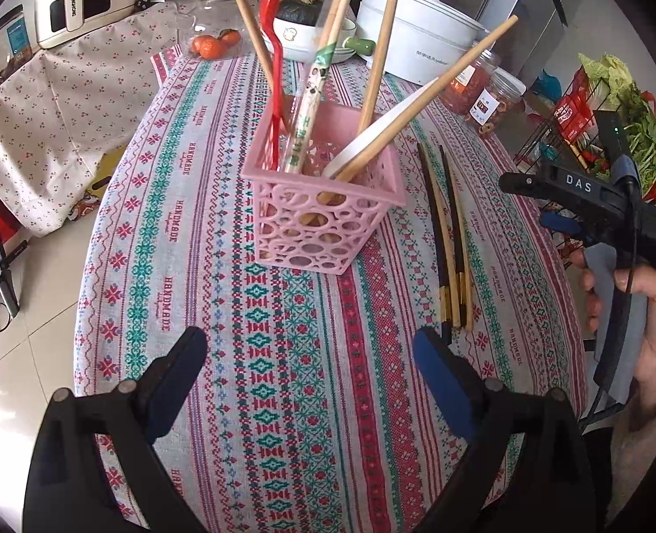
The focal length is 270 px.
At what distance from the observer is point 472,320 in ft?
0.70

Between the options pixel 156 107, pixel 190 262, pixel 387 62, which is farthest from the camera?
pixel 387 62

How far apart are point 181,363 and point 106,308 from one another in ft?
0.43

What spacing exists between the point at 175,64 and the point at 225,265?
38.0cm

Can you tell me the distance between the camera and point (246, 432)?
0.14 m

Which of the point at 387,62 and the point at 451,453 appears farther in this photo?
the point at 387,62

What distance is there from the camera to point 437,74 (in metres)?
0.35

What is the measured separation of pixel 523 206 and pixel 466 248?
19.1cm

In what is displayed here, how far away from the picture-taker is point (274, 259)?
18.9 centimetres

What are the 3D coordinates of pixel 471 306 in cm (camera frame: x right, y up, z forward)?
(13.2, -3.8, 21.8)

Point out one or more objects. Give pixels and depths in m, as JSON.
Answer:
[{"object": "pink openwork basket", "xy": [320, 213], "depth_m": 0.137}, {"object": "red utensil", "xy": [274, 75], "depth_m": 0.116}, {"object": "white spoon", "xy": [373, 136], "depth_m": 0.140}, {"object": "patterned tablecloth", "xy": [251, 374], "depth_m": 0.163}]

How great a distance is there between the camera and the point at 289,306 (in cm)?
19.0

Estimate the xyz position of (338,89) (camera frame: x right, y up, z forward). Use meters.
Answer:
(0.019, 0.256, 0.325)

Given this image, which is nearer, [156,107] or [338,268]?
[338,268]

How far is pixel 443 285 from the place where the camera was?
0.23m

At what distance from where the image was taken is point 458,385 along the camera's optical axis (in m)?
0.07

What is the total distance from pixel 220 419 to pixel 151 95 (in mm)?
646

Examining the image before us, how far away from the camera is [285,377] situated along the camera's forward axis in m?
0.17
